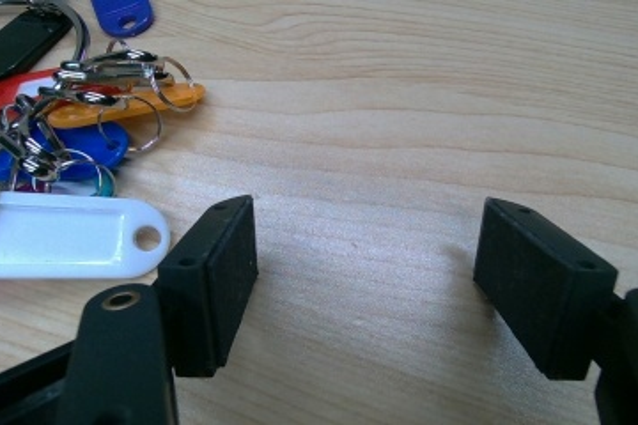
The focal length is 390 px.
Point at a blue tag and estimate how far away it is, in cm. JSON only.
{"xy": [116, 22], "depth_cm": 15.2}
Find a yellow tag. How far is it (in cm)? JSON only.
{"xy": [75, 115], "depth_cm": 11.6}
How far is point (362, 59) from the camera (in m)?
0.148
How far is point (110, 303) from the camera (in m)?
0.062
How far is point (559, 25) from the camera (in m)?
0.158
